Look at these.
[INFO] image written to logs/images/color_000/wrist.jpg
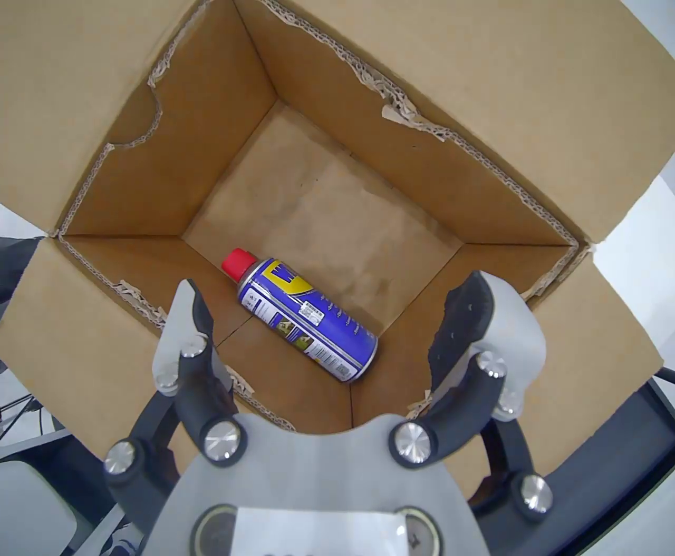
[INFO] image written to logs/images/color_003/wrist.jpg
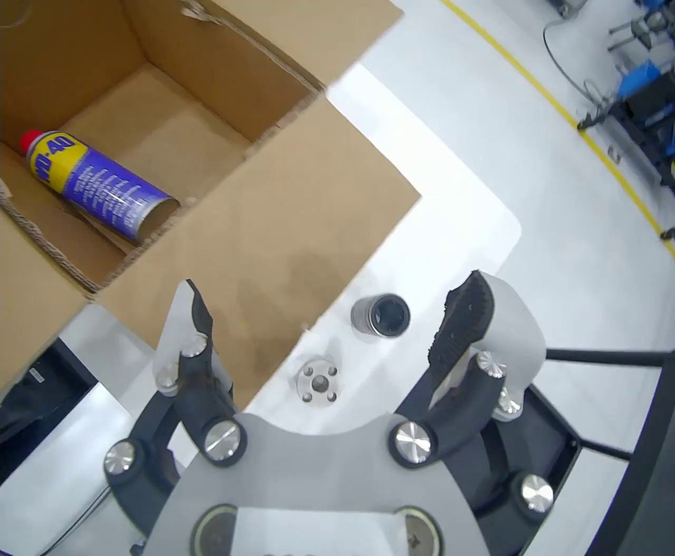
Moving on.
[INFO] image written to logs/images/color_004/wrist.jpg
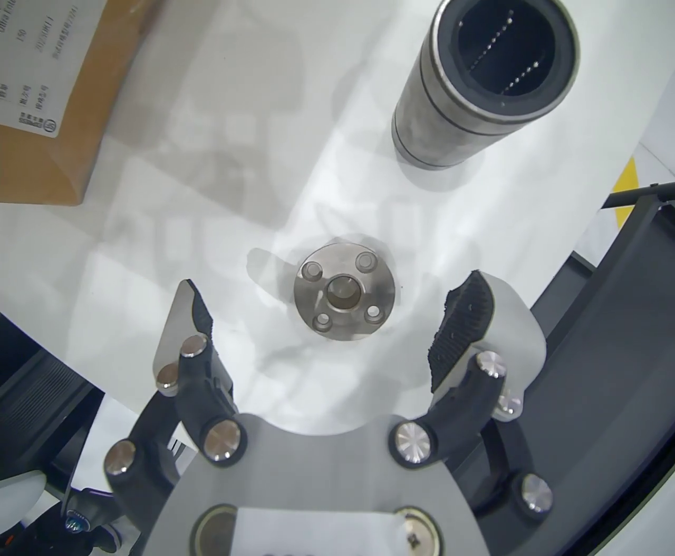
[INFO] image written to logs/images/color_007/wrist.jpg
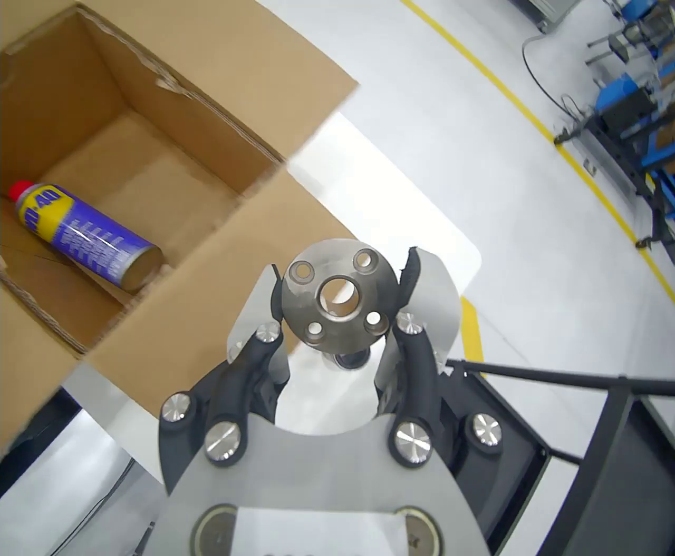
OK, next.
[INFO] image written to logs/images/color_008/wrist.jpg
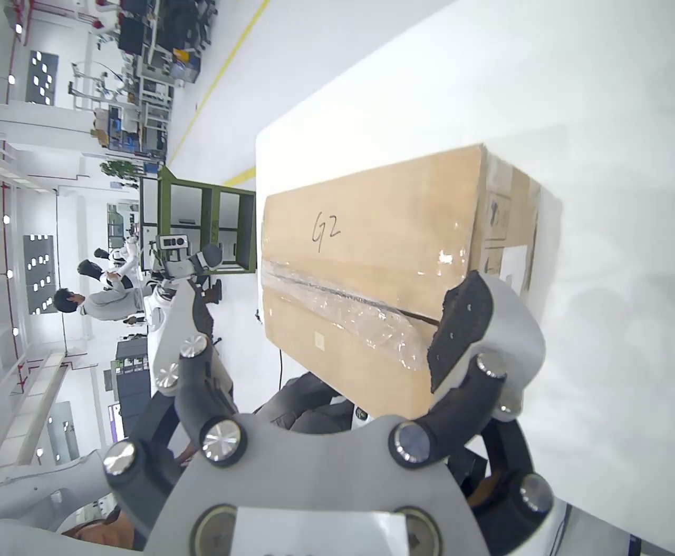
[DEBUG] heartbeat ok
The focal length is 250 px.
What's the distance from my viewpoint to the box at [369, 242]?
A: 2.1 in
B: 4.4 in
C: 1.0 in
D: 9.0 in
D
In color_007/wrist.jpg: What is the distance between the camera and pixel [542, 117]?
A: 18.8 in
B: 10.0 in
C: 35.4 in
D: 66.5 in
D
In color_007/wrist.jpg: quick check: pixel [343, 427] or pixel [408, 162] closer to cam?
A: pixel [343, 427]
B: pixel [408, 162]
A
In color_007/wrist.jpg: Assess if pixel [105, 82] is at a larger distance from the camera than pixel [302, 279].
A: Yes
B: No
A
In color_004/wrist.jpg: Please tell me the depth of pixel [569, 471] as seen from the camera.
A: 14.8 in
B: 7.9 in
A
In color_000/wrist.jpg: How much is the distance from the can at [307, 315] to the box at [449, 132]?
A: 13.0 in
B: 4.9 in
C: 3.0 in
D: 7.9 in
D
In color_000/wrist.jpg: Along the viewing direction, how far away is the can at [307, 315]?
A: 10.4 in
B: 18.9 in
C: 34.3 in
A
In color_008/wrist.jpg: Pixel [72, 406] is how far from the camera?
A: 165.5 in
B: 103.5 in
A
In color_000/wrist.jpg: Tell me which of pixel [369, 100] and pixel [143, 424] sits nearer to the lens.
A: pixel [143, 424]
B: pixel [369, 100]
A
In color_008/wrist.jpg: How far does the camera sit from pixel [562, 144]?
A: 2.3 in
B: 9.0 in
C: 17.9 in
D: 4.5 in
B
